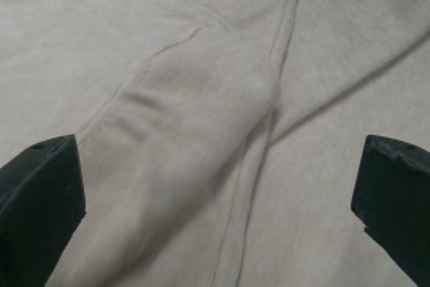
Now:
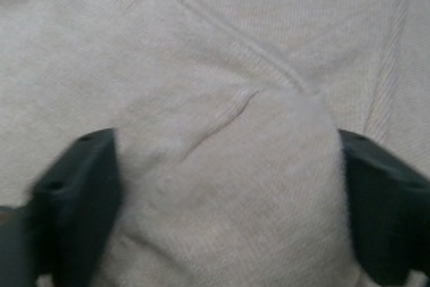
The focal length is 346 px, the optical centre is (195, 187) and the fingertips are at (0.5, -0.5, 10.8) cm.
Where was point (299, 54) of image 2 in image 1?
[229, 12]
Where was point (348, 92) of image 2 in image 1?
[261, 34]
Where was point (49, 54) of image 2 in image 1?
[71, 19]
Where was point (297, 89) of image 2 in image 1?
[225, 28]
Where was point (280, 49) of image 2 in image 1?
[217, 10]
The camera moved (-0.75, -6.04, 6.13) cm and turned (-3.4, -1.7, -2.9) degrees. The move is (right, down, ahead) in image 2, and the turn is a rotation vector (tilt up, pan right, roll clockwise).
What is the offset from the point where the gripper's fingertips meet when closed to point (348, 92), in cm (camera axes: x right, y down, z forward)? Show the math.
Same point in image 1: (261, 34)
Lens distortion: small
Corrected for the turn = (261, 34) rotated by (3.4, 1.7, 2.9) degrees = (282, 12)
Shift in y = 12 − 92 = -80 px
Pixels from centre = 12 − 187 = -175 px
Depth = (focal length × move down − pixels from centre × move ahead) / shift = (346 × (-6.04) − (-175) × 6.13) / (-80) = (-2089.84 − (-1072.75)) / (-80) = -1017.09 / (-80) = 12.7 cm
Right of the camera = (x − centre x) × depth / focal length = (348 − 195) × 12.7 / 346 = 5.6 cm
Down from the camera = (y − centre y) × depth / focal length = (92 − 187) × 12.7 / 346 = -3.5 cm
Offset = (right, down, depth) − fingertips = (5.6, -3.5, 12.7) − (0.5, -0.5, 10.8) = (5.1, -3.0, 1.9) cm
Between the fingers? no
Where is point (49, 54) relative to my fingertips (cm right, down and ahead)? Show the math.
Same point in image 1: (71, 19)
Lens distortion: small
Corrected for the turn = (71, 19) rotated by (3.4, 1.7, 2.9) degrees = (88, -11)
Shift in y = -11 − 54 = -65 px
Pixels from centre = -11 − 187 = -198 px
Depth = (focal length × move down − pixels from centre × move ahead) / shift = (346 × (-6.04) − (-198) × 6.13) / (-65) = (-2089.84 − (-1213.74)) / (-65) = -876.1 / (-65) = 13.5 cm
Right of the camera = (x − centre x) × depth / focal length = (49 − 195) × 13.5 / 346 = -5.7 cm
Down from the camera = (y − centre y) × depth / focal length = (54 − 187) × 13.5 / 346 = -5.2 cm
Offset = (right, down, depth) − fingertips = (-5.7, -5.2, 13.5) − (0.5, -0.5, 10.8) = (-6.2, -4.7, 2.7) cm
Between the fingers? no
